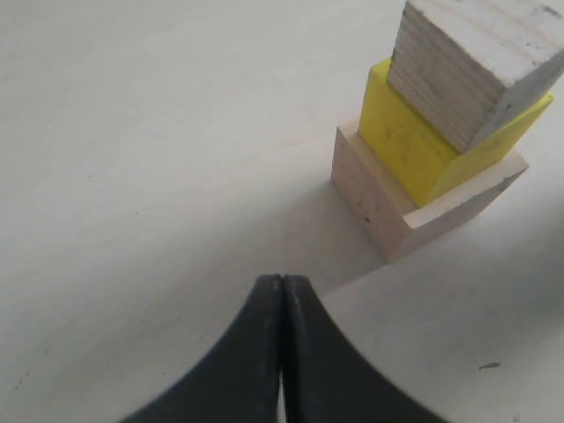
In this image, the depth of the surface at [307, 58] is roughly 37.9 centimetres.
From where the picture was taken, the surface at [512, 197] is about 32.8 centimetres away.
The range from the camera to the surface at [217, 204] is 33.4 centimetres.
